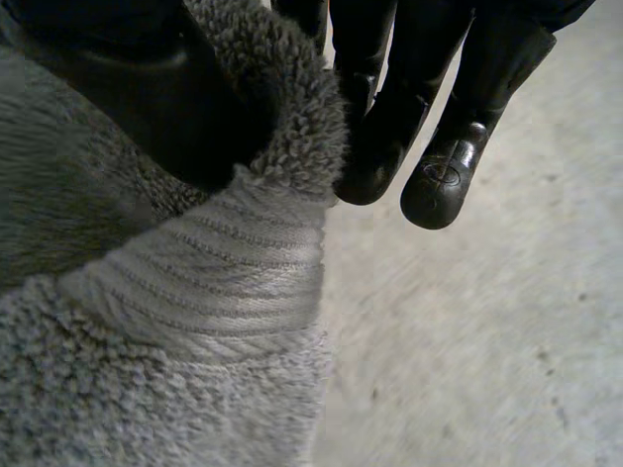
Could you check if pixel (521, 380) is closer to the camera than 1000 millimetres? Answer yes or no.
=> yes
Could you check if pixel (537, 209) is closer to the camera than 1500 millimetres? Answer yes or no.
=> yes
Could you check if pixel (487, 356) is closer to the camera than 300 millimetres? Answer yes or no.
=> no
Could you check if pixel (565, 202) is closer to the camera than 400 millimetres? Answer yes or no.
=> no
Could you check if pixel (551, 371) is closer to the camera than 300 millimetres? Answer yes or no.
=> no
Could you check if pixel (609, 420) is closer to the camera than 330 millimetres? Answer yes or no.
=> no
